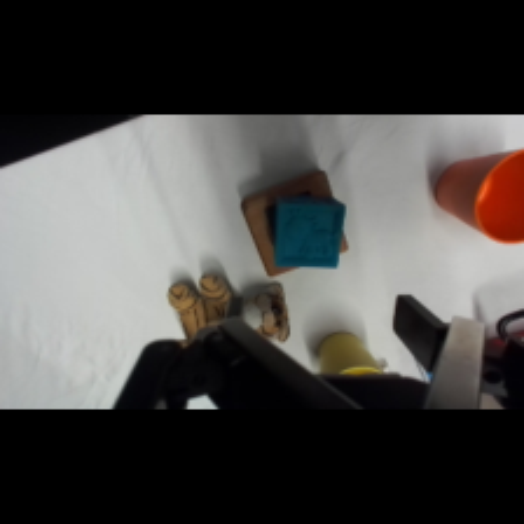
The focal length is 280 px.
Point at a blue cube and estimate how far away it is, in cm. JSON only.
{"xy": [309, 230], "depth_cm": 23.9}
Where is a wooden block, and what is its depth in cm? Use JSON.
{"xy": [256, 209], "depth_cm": 27.4}
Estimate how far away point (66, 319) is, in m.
0.361
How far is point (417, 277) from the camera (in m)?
0.333
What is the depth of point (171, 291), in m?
0.309
